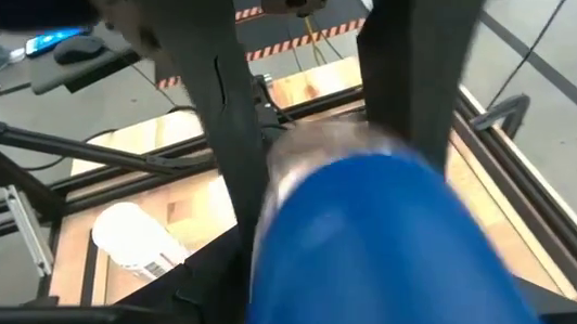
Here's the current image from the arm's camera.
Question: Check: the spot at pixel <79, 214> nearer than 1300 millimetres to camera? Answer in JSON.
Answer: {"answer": true}

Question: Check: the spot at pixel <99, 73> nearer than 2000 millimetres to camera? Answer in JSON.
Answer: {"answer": true}

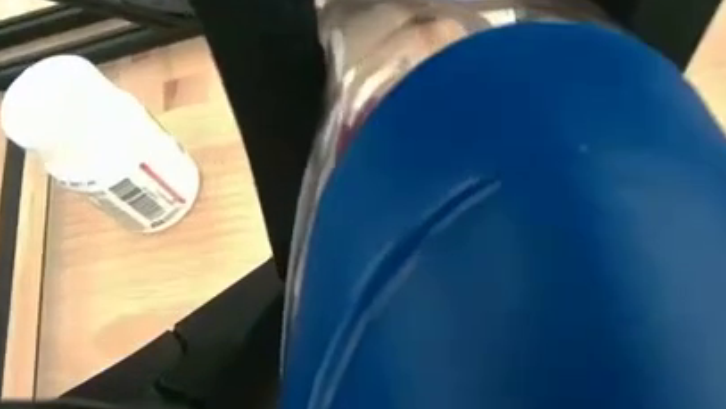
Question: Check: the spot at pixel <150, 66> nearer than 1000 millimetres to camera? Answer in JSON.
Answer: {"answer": true}

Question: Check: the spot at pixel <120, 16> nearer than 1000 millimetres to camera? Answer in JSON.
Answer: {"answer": true}

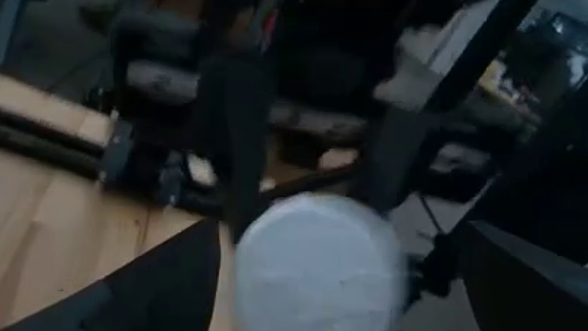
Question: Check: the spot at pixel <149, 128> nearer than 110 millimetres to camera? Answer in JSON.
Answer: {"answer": false}

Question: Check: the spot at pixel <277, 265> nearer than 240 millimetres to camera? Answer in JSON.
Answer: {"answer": true}

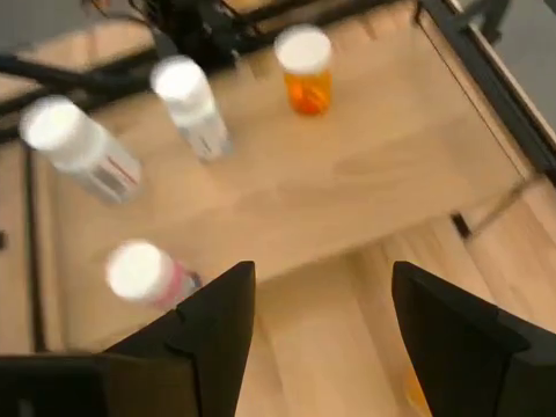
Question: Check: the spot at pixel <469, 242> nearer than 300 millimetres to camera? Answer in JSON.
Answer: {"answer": false}

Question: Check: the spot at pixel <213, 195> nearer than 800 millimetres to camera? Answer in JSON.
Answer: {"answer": true}

